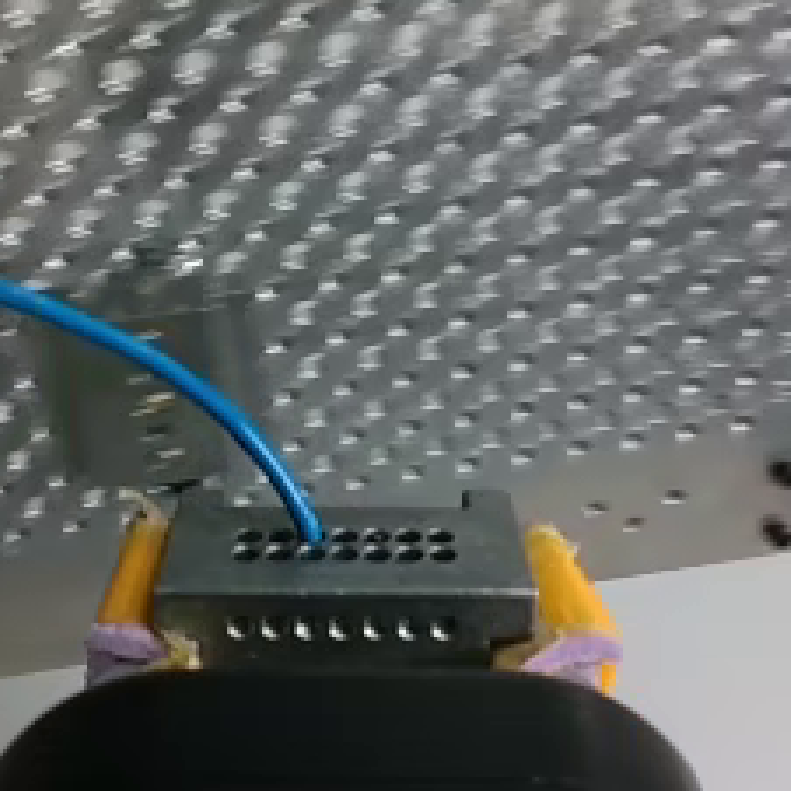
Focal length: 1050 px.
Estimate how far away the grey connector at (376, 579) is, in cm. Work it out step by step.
Actual size ≈ 4.0 cm
Endpoints: (155, 579), (533, 579)
Size in pixels = 533 − 155 = 378 px
Depth = focal length × actual size ÷ size in pixels = 1050 × 4.0 ÷ 378 = 11.1 cm
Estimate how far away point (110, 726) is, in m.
0.077
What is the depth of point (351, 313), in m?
0.332
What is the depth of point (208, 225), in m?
0.309
